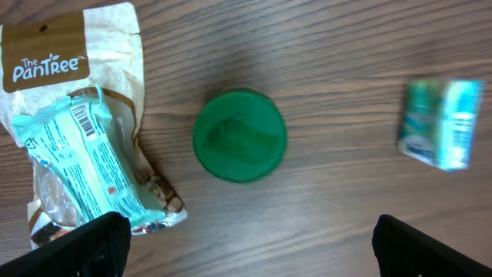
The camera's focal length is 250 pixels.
Operator: If the robot finishes with the teal packet at 443,100 and moves on to the barcode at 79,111, is its sideways motion in the image to the right or left?
Robot: left
Operator: If this photo were rotated 90 degrees clockwise, would the barcode be below or above the teal packet at 443,100?
Robot: above
